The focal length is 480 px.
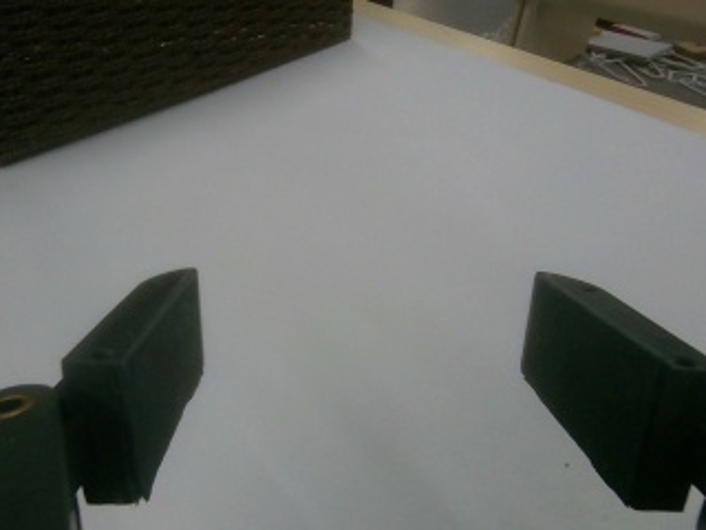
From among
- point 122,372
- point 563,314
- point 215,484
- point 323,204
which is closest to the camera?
point 122,372

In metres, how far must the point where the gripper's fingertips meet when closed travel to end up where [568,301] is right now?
0.04

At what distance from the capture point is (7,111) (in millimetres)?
323

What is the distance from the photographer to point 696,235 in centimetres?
30.9

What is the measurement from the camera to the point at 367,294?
0.27 meters

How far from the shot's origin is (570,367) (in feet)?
0.29

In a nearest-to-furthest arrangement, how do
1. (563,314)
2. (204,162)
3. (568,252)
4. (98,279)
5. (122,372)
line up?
(122,372) → (563,314) → (98,279) → (568,252) → (204,162)

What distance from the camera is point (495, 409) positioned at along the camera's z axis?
22.1 centimetres

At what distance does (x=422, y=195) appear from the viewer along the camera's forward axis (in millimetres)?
329

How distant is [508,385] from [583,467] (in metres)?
0.04

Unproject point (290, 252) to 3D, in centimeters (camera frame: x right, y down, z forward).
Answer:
(-3.8, -0.7, 28.6)

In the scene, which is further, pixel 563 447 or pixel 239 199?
pixel 239 199

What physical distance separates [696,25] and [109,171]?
1.65m

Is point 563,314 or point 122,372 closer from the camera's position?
point 122,372

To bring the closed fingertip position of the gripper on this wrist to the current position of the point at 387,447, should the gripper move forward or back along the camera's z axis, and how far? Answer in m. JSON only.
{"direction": "forward", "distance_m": 0.093}

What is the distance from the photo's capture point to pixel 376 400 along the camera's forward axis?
220 millimetres

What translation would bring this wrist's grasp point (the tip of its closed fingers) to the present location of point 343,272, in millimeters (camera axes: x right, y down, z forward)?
(-7, -4, 163)

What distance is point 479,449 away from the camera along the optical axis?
0.21 metres

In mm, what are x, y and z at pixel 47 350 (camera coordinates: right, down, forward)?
(-156, 43, 233)

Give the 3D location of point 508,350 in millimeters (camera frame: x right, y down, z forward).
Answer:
(77, 42, 243)

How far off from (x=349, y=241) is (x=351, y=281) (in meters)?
0.03

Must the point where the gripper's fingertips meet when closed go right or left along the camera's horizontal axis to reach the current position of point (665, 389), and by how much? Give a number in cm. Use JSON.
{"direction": "right", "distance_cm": 4.4}

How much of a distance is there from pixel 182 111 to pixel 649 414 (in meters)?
0.41

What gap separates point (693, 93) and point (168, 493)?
7.563 feet

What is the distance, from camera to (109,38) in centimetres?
34.4

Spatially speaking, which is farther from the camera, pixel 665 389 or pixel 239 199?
pixel 239 199

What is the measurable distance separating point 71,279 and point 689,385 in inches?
11.32
